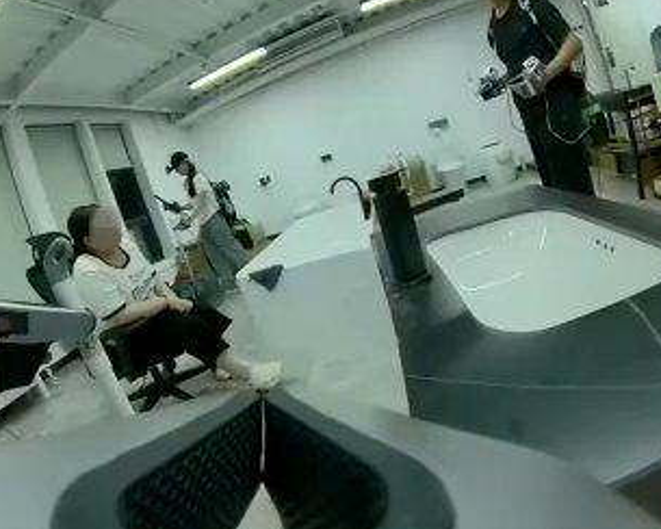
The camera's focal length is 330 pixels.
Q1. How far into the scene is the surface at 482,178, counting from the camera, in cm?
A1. approximately 447.3 centimetres

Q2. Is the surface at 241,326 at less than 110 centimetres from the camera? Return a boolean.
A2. false

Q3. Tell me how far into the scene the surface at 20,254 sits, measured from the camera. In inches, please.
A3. approximately 92.5 inches

